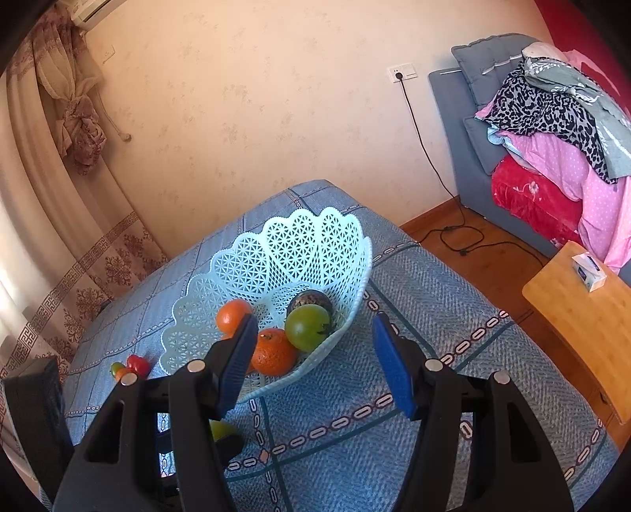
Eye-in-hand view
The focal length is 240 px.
(1) How far does the surface at (374, 112) lie from the point of view of this shot (cm)? Answer in JSON.
Solution: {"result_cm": 101.9}
(2) Kindly provide the distance between the surface at (110, 263) and the surface at (356, 420). Give it in cm. Answer in JSON.
Solution: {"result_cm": 98.3}
(3) quick q: the surface at (184, 211) under 200 cm from the cam? Answer in JSON.
Solution: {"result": true}
(4) dist the surface at (184, 211) to the surface at (374, 112) (cm)? Answer in JSON.
Solution: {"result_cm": 105.9}
(5) What is the depth value of the surface at (415, 435) (cm)? Answer in JSON.
Solution: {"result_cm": 10.3}
(6) Tell me the distance from the camera to the surface at (356, 420). Give it in cm. Answer in JSON.
Solution: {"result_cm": 12.6}
(7) I need to know if the surface at (110, 263) is closer than 50 cm to the camera. Answer in JSON.
Solution: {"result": false}
